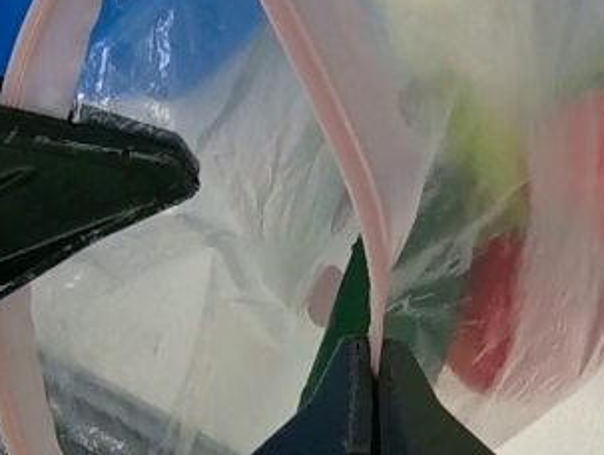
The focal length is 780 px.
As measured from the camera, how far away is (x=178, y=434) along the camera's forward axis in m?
0.557

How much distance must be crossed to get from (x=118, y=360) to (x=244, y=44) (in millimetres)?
248

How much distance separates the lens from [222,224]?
21.03 inches

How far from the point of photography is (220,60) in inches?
20.46

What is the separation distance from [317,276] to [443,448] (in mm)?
404

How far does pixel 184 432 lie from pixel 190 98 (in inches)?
9.04

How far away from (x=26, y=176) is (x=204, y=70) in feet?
1.140

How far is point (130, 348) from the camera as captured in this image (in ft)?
1.908

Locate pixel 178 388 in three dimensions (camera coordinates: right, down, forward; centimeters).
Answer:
(-8.6, 11.3, 55.6)

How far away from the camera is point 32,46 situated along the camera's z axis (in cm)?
17.8

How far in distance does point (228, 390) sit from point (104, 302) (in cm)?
12.8

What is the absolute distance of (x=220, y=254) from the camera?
536mm

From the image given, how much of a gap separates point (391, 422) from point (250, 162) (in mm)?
427

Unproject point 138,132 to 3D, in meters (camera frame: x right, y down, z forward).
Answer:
(-0.039, -0.023, 0.195)

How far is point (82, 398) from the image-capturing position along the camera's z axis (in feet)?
2.005

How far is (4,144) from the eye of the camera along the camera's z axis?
0.182 m

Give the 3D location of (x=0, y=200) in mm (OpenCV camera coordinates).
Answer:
(-71, -6, 193)

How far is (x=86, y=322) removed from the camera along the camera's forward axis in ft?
1.993
